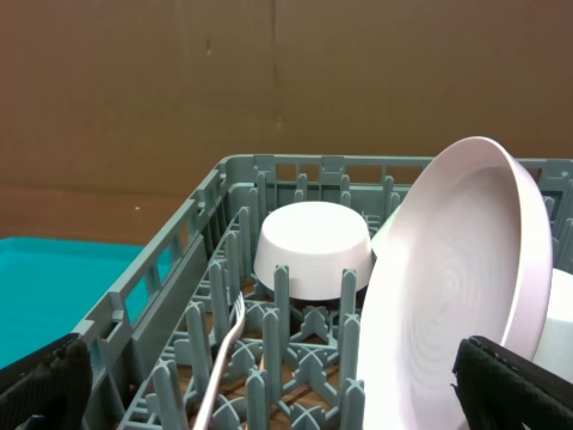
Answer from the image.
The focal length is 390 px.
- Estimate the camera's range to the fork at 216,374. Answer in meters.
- Close to 0.275 m.
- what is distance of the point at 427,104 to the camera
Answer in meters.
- Roughly 0.542 m from the viewpoint.
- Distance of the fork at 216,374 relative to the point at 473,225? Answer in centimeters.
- Close to 19.9 cm.
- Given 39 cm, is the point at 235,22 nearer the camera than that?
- no
